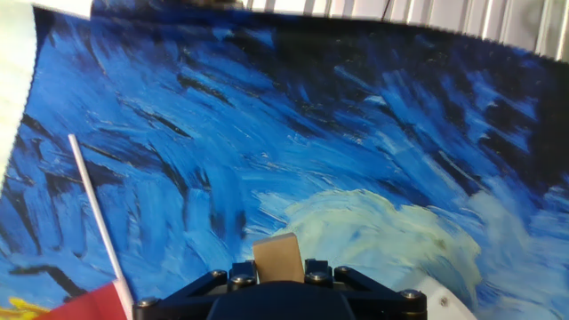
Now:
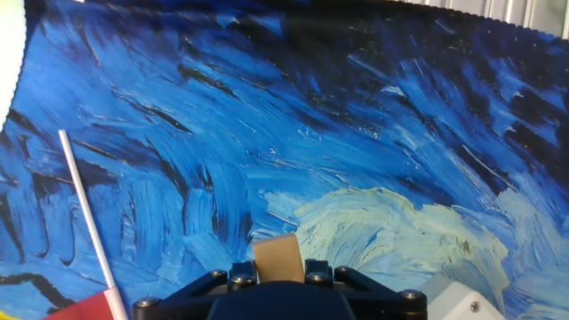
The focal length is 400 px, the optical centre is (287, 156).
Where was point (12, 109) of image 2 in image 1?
[26, 114]
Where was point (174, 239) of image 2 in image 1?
[176, 234]
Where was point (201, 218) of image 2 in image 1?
[200, 215]
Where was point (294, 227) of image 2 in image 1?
[284, 224]
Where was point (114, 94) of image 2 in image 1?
[119, 101]
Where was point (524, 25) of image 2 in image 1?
[500, 38]
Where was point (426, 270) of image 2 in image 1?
[404, 265]
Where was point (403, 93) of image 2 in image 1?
[385, 102]
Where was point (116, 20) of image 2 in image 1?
[119, 32]
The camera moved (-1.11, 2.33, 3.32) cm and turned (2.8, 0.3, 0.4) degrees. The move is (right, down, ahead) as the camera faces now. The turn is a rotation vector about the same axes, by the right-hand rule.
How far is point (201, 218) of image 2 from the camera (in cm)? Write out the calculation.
Match in image 1: (200, 215)
Lens distortion: small
With the camera's turn undone = (200, 215) rotated by (-2.8, -0.3, -0.4) degrees = (198, 236)
Shift in y = 236 - 218 = 18 px
Pixels from centre = 236 - 156 = 80 px
Depth = (focal length × move down - pixels from centre × move ahead) / shift = (400 × 2.33 - 80 × 3.32) / 18 = (932 - 265.6) / 18 = 666.4 / 18 = 37.0 cm
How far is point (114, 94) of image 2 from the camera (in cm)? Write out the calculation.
Match in image 1: (119, 101)
Lens distortion: small
With the camera's turn undone = (119, 101) rotated by (-2.8, -0.3, -0.4) degrees = (117, 122)
Shift in y = 122 - 94 = 28 px
Pixels from centre = 122 - 156 = -34 px
Depth = (focal length × move down - pixels from centre × move ahead) / shift = (400 × 2.33 - (-34) × 3.32) / 28 = (932 - (-112.88)) / 28 = 1044.88 / 28 = 37.3 cm
